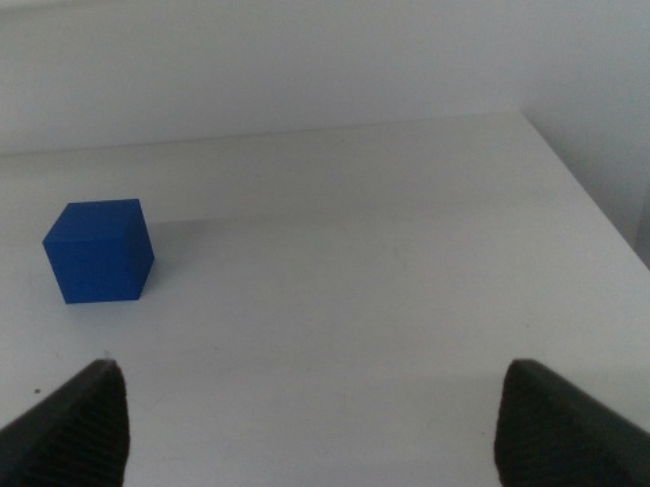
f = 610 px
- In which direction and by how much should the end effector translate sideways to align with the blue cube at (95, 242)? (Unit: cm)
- 12.5 cm left, approximately.
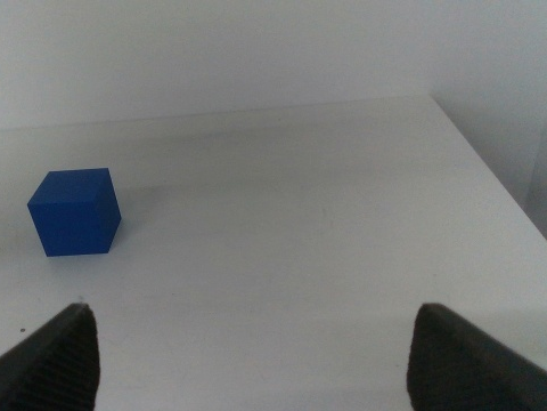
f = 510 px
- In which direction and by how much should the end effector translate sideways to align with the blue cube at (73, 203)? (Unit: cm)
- 12.4 cm left, approximately.
